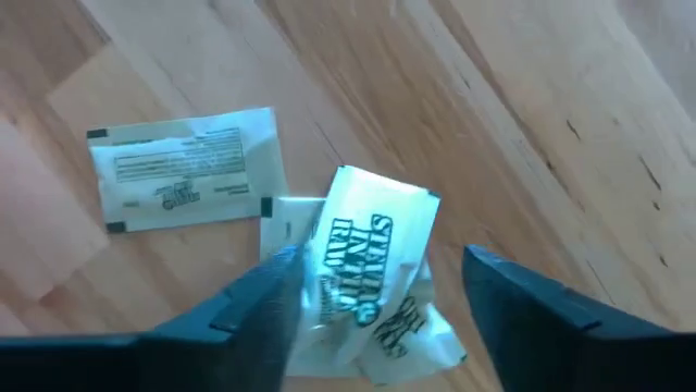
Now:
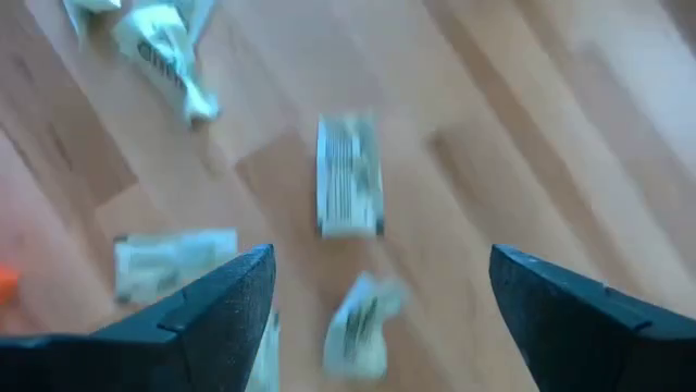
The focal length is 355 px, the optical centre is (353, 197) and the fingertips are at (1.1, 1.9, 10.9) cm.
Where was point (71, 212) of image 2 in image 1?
[15, 102]
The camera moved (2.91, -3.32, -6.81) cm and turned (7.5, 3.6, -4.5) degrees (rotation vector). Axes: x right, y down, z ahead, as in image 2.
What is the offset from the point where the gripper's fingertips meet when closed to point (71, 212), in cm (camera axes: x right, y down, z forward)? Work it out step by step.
Same point in image 1: (15, 102)
Lens distortion: small
Corrected for the turn = (15, 102) rotated by (-7.5, -3.6, 4.5) degrees = (-11, 118)
Shift in y = 118 - 212 = -94 px
Pixels from centre = 118 - 197 = -79 px
Depth = (focal length * move down - pixels from centre * move ahead) / shift = (355 * (-3.32) - (-79) * (-6.81)) / (-94) = (-1178.6 - 537.99) / (-94) = -1716.59 / (-94) = 18.3 cm
Right of the camera ≈ -14.8 cm
Down from the camera ≈ 0.8 cm
From the fingertips = (right, down, depth) - fingertips = (-14.8, 0.8, 18.3) - (1.1, 1.9, 10.9) = (-15.9, -1.1, 7.4) cm
Would closing now pinch that exact spot? no
